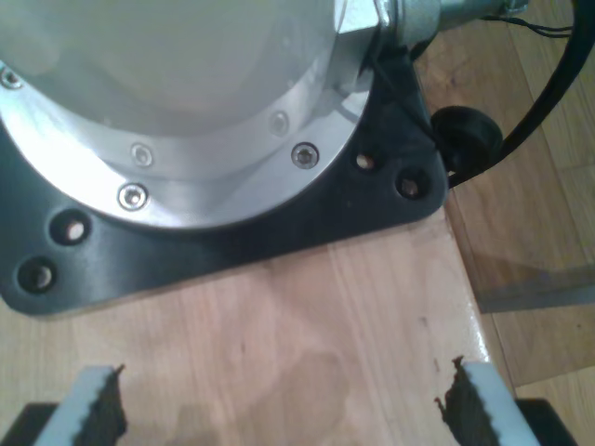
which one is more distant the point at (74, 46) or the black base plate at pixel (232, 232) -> black base plate at pixel (232, 232)
